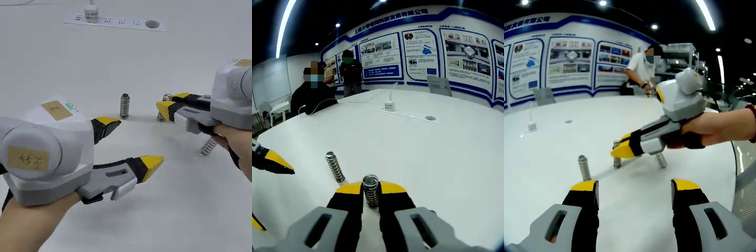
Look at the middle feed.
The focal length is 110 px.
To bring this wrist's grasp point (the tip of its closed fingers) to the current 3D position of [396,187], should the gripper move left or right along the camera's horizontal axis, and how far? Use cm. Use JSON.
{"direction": "right", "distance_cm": 2.0}

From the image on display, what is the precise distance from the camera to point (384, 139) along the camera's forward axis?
27.1 centimetres

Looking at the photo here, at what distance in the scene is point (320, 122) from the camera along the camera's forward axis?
1.353 ft

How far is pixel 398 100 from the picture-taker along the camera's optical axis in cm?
62.9

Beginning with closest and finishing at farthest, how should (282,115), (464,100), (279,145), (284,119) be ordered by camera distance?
(279,145) → (464,100) → (284,119) → (282,115)

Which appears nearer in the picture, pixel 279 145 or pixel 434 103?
pixel 279 145

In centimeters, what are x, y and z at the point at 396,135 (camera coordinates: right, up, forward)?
(4.7, -2.4, 28.5)

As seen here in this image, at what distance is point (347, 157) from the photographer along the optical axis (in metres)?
0.217

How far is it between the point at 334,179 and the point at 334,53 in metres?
4.188

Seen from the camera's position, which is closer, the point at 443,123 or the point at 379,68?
the point at 443,123

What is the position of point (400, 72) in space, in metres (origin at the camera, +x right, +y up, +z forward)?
(0.488, 1.126, 2.084)

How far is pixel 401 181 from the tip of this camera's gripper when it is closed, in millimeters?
57

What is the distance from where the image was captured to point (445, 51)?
4.295 ft

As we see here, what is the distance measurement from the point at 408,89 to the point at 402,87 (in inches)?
5.90

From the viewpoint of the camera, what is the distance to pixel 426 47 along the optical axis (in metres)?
1.486

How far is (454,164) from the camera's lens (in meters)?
0.166

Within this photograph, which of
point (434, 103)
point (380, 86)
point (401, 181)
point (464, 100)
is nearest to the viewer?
point (401, 181)

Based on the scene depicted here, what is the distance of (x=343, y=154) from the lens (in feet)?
0.748

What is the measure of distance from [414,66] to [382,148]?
6.958 ft

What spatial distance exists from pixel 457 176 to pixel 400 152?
0.421ft

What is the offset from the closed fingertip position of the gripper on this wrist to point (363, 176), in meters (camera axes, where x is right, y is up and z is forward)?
(-0.020, -0.018, 0.048)

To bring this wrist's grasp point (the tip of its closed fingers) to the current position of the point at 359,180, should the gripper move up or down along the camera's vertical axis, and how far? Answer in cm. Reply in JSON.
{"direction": "down", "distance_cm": 2.3}

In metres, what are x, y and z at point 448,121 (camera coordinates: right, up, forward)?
(0.253, 0.018, 0.337)

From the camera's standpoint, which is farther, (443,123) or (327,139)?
(443,123)

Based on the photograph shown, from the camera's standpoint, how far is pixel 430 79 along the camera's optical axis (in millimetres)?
1126

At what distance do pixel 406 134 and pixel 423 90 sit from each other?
2.005 metres

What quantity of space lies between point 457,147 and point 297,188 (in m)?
0.346
